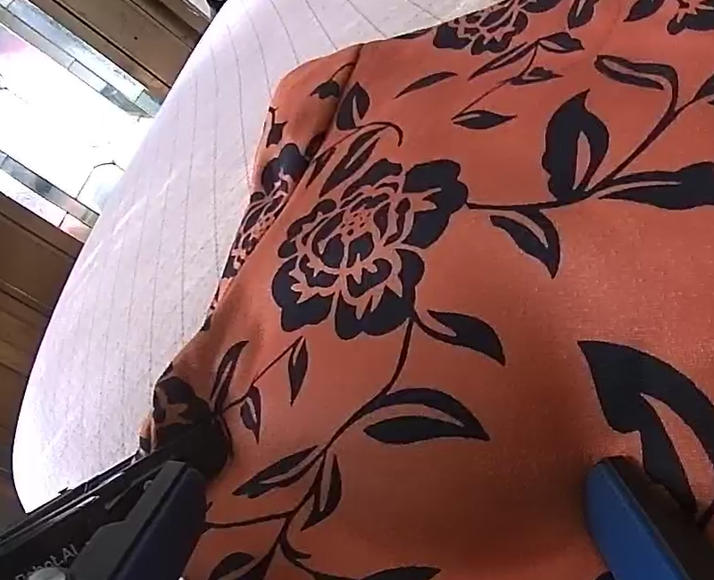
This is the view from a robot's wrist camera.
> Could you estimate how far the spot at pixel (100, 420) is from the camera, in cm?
Its depth is about 37.7 centimetres.
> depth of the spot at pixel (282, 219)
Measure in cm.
Around 22.1 centimetres.
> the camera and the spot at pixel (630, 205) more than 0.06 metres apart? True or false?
true
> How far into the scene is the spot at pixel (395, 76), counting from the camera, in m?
That's 0.227 metres.
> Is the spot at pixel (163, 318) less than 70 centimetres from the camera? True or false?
true
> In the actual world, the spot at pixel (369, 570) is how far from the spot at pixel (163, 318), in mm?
I'd say 294 millimetres.
